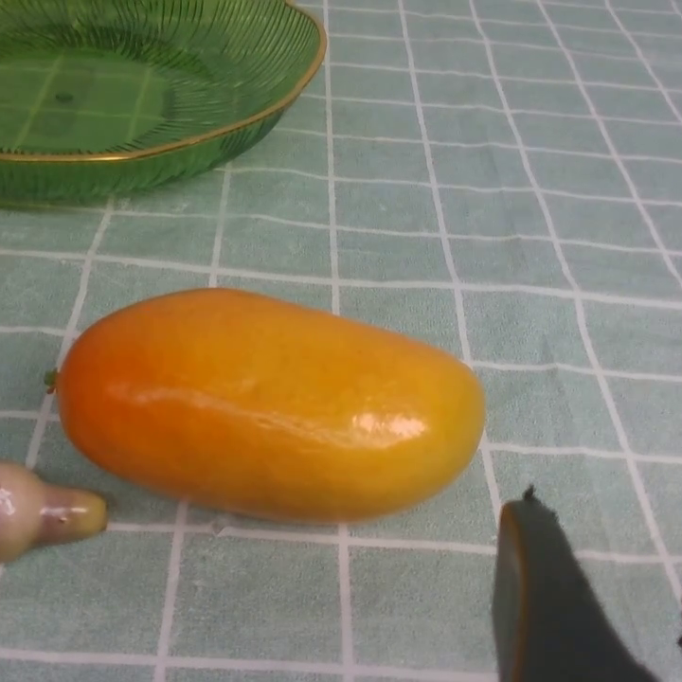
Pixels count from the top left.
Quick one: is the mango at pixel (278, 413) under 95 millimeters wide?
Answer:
yes
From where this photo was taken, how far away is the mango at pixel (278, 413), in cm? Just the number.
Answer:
21.1
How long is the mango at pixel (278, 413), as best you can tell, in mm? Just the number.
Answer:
112
